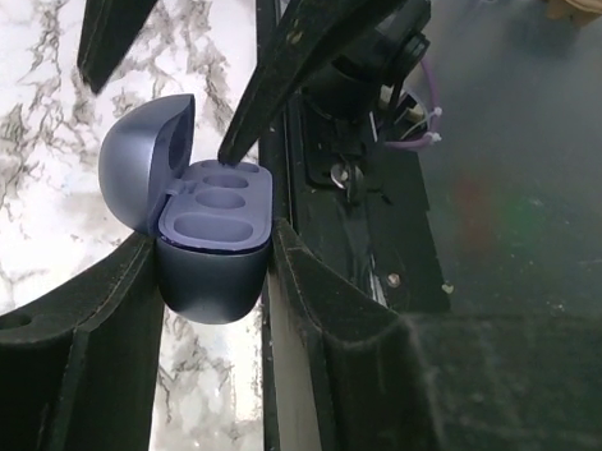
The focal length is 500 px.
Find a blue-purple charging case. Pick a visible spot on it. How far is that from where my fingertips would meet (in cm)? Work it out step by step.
Where the fingertips would meet: at (217, 231), depth ~ 14.9 cm
Blue-purple charging case: at (205, 210), depth ~ 12.3 cm
Ahead = object depth - fingertip depth = 12.3 - 14.9 = -2.6 cm
Right of the fingertips ~ -0.2 cm
Down from the fingertips ~ -0.9 cm
Distance = sqrt(ahead**2 + right**2 + down**2) = sqrt((-2.6)**2 + (-0.2)**2 + (-0.9)**2) = 2.8 cm
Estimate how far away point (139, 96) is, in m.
0.454
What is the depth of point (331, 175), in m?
0.442
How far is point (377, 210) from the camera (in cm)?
43.5
